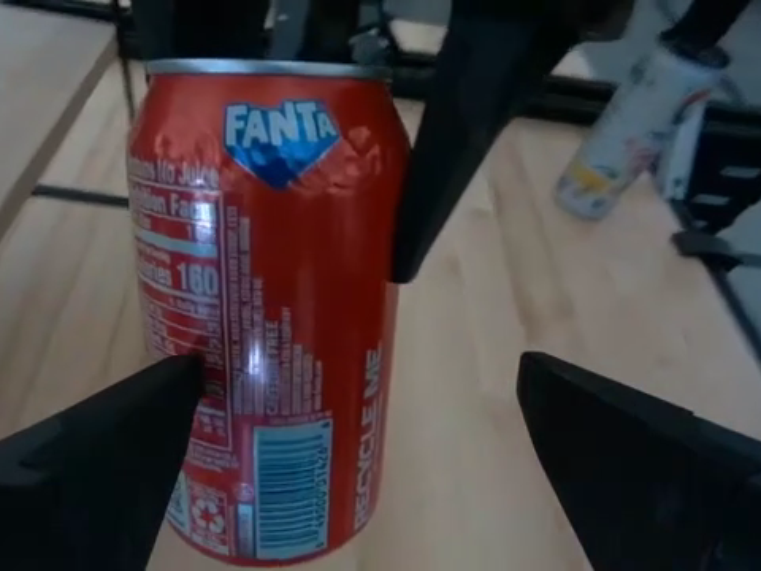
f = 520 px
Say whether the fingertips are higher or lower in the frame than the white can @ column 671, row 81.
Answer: Lower
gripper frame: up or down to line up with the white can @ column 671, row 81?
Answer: Up
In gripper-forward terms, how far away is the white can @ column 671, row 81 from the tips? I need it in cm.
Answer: 31.3 cm
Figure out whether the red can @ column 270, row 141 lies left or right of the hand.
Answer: Left
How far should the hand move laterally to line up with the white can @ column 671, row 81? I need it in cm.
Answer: 25.0 cm right
